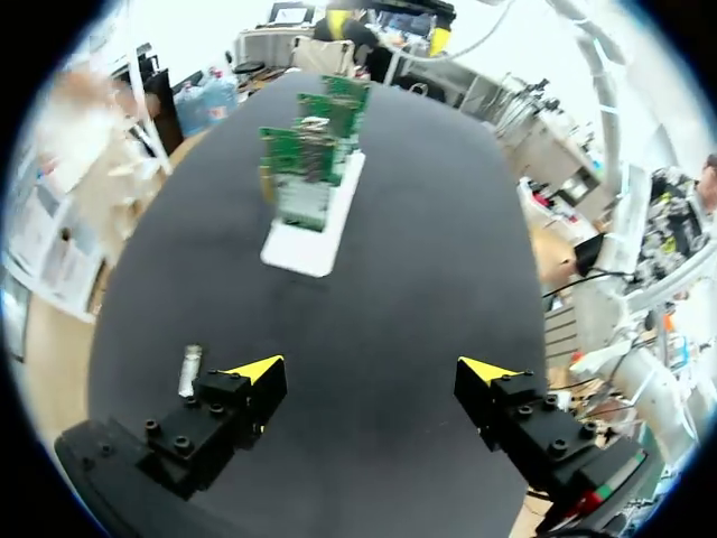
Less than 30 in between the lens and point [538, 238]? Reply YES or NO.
NO.

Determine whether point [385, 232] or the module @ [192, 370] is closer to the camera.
The module @ [192, 370].

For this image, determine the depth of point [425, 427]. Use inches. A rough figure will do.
Approximately 8 in.

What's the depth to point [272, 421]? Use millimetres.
Approximately 187 mm.

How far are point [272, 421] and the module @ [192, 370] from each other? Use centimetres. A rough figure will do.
Approximately 10 cm.

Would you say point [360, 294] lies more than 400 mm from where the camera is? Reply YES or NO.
NO.

